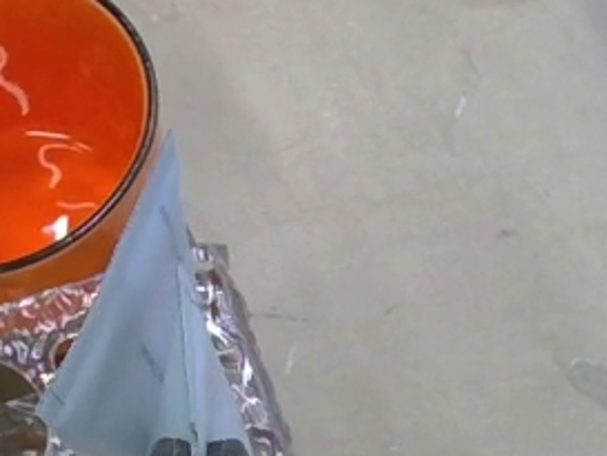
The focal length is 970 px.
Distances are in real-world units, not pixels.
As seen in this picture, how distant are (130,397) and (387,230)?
218mm

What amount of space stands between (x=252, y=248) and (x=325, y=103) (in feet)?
0.215

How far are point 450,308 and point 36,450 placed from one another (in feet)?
0.587

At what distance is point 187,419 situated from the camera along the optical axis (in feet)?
0.461

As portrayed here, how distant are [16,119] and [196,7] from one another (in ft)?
0.352

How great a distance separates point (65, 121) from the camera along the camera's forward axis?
310 millimetres

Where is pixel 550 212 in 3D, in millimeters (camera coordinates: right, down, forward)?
(89, -4, 368)

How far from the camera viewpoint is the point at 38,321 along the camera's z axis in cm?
22.1

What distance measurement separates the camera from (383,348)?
341mm

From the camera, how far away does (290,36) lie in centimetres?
38.9

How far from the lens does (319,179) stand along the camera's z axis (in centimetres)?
36.5

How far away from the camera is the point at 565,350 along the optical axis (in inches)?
13.64

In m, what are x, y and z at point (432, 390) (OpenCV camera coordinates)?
(0.044, 0.057, 0.336)

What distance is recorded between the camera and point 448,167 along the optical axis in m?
0.372

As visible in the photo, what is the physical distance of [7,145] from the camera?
0.315 m

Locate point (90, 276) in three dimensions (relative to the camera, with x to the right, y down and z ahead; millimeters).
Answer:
(-54, 12, 241)

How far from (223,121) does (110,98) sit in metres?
0.092
